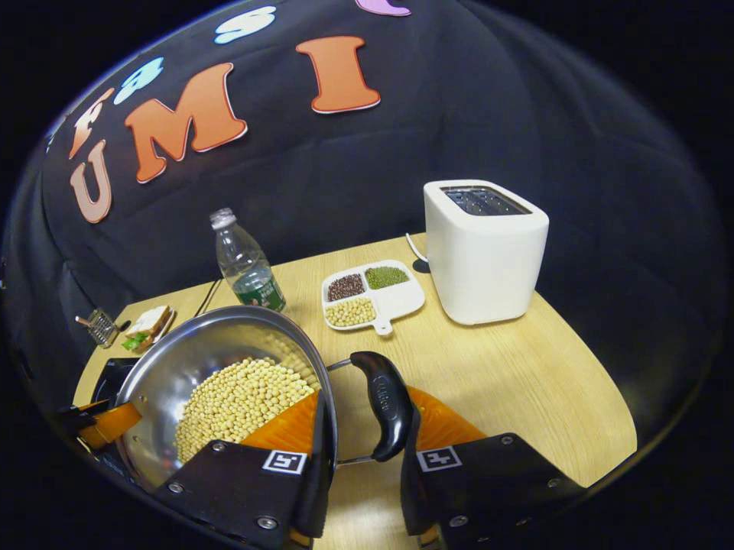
farther of the spot at pixel (x=315, y=108) and the spot at pixel (x=312, y=463): the spot at pixel (x=315, y=108)
measured depth of the spot at pixel (x=393, y=186): 549 millimeters
real distance the spot at pixel (x=453, y=131) to the spot at pixel (x=393, y=186): 233 millimeters
